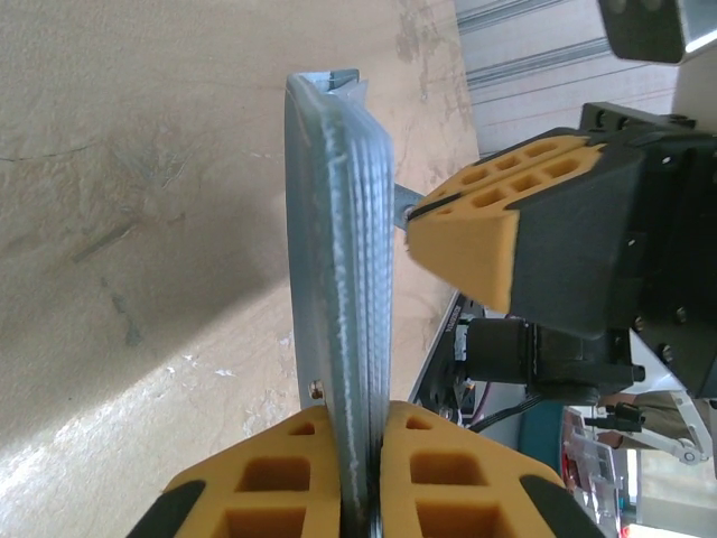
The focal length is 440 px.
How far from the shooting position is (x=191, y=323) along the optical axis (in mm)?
166

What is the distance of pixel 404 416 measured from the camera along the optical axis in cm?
8.3

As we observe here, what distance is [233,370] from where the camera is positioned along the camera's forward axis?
18.3 centimetres

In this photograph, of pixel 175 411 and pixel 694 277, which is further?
pixel 175 411

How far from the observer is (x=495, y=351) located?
1.313ft

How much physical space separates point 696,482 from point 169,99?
3284mm

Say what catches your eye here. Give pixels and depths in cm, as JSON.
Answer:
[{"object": "card holder", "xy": [336, 225], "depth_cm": 5.7}]

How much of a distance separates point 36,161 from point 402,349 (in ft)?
0.88

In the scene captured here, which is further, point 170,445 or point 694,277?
point 170,445

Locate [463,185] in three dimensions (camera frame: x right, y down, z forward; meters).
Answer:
(0.038, -0.028, 0.152)

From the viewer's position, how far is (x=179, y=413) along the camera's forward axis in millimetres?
159

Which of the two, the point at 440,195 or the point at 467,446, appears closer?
the point at 467,446

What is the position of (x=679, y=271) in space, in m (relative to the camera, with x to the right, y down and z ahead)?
(0.097, 0.002, 0.129)

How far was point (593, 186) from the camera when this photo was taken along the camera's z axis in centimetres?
11.9

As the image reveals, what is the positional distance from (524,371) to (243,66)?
334mm

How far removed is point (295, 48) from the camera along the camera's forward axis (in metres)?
0.23

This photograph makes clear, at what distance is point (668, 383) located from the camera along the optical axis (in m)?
0.34

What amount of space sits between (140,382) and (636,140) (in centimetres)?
17.3
